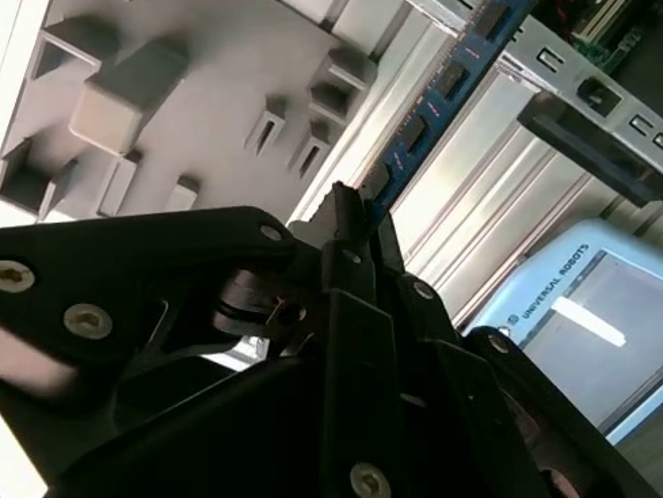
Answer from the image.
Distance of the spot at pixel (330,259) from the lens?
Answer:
11.8 cm
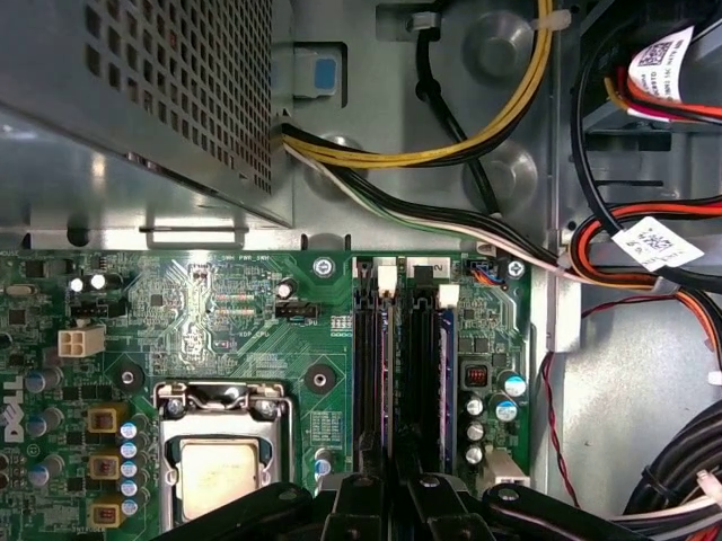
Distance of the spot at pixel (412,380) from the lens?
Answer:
15.4 cm
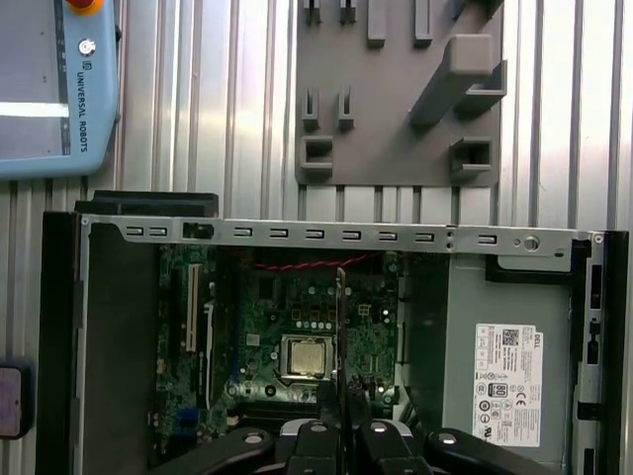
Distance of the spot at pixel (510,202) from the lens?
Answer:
40.0 cm
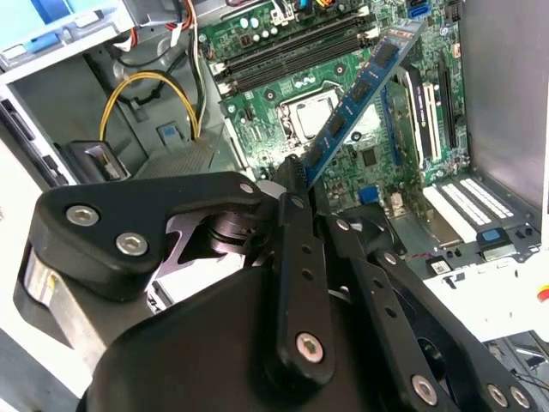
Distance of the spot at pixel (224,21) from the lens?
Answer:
31.8 cm
